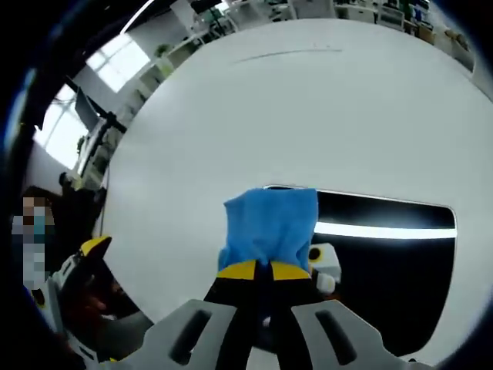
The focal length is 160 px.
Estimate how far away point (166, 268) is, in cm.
17.1
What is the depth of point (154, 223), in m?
0.209
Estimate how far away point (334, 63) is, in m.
0.222
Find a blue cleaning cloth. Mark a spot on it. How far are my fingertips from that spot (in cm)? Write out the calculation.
Where the fingertips would meet: pixel (267, 254), depth ≈ 12.8 cm
Blue cleaning cloth: pixel (271, 223), depth ≈ 11.3 cm
Ahead = object depth - fingertip depth = 11.3 - 12.8 = -1.5 cm
Right of the fingertips ≈ 0.1 cm
Down from the fingertips ≈ -3.0 cm
Distance = √(ahead² + right² + down²) = √((-1.5)² + 0.1² + (-3.0)²) = 3.4 cm
